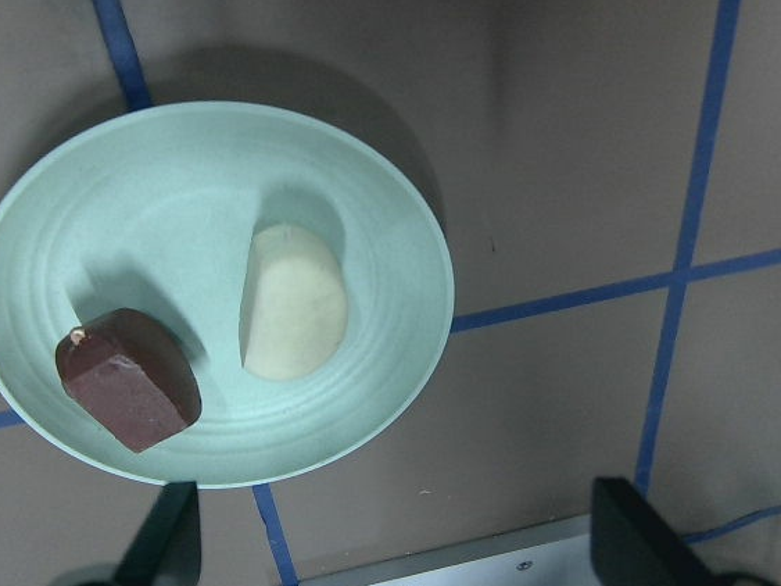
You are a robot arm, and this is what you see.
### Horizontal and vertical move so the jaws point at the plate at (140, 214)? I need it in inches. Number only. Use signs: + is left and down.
+3.7, -2.6

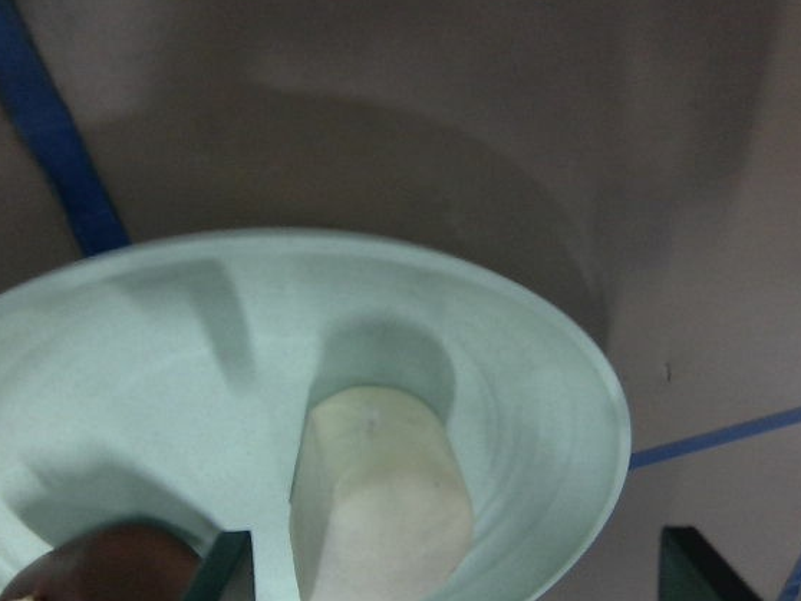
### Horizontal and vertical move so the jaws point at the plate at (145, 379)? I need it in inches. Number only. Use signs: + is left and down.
+2.8, -1.6

